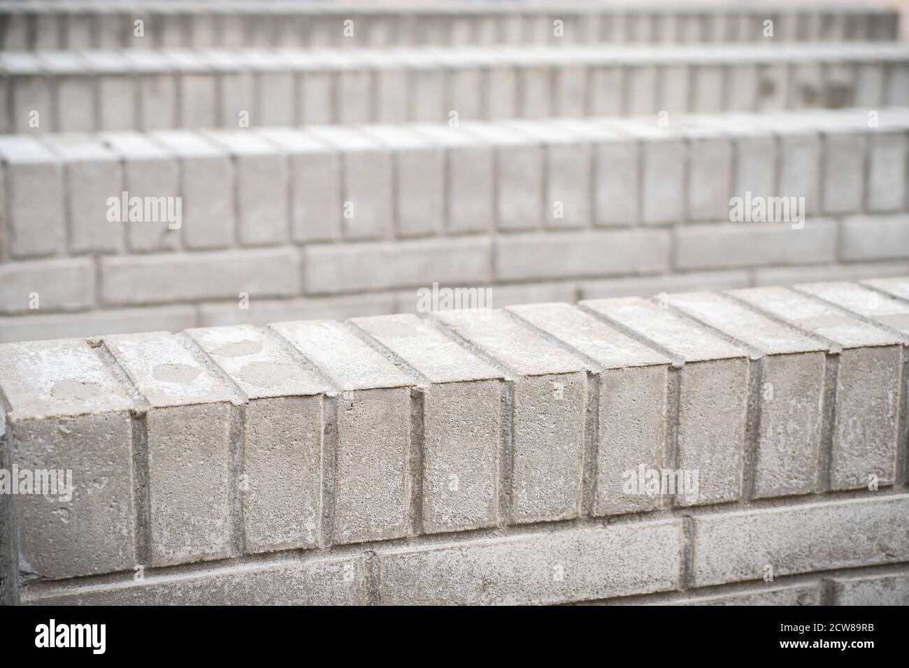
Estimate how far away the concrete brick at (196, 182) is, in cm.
402.3
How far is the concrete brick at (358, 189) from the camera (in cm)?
415.6
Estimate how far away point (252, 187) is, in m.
4.070
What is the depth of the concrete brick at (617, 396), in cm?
183.6
